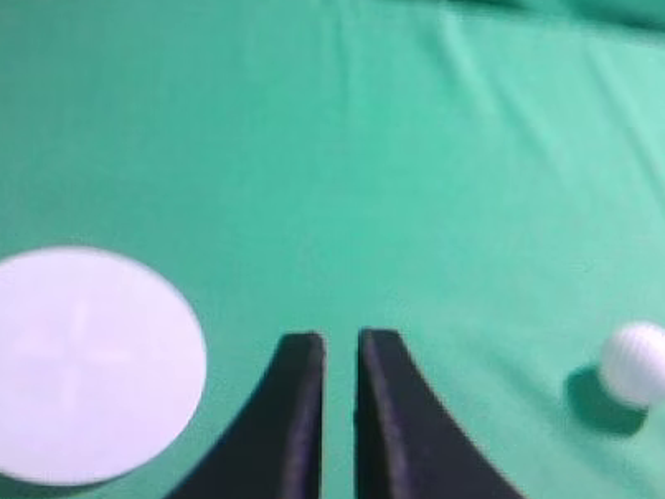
A vertical line starts at the photo's centre and slides sideways. To cross the ball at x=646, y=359 before reaching a side edge, which way should it slide, left or right? Answer: Right
If the white round plate at x=65, y=362 were pushed sideways toward the image's middle, would it go right or left? Answer: Right
